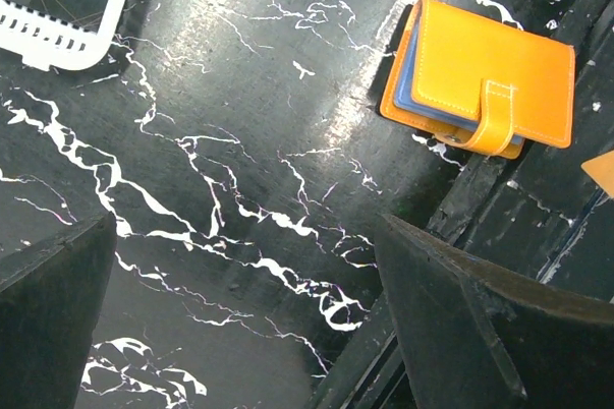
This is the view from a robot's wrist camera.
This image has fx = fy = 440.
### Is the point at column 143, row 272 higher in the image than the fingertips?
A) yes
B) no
B) no

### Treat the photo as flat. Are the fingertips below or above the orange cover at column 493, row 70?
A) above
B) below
B) below

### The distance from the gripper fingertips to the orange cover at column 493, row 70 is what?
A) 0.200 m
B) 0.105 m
A) 0.200 m

